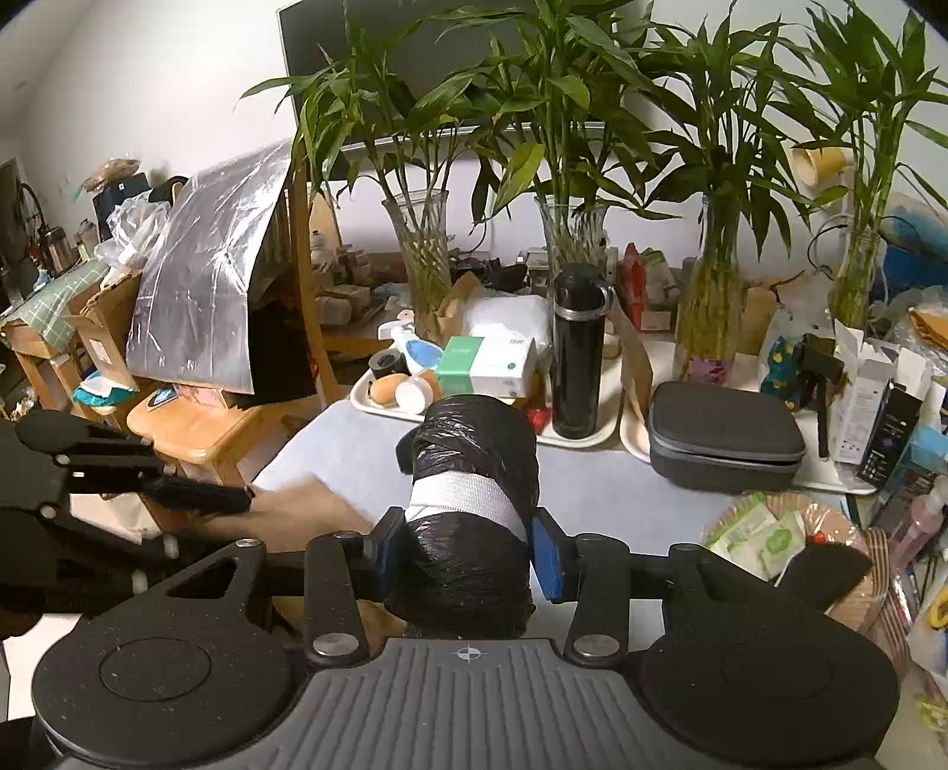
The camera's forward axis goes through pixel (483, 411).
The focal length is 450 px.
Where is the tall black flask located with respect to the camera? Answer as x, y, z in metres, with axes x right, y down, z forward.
(0.124, -0.133, 0.476)
